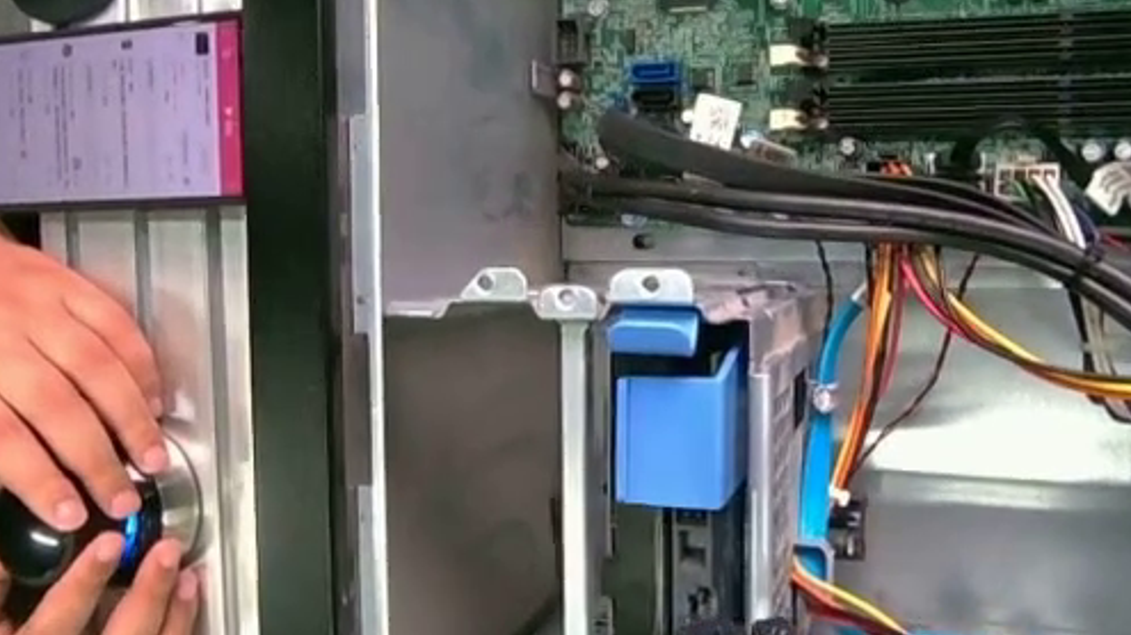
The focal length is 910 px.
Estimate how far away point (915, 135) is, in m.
0.299
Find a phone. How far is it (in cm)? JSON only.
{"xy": [106, 115], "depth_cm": 39.2}
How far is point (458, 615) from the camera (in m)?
0.258
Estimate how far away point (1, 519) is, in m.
0.367
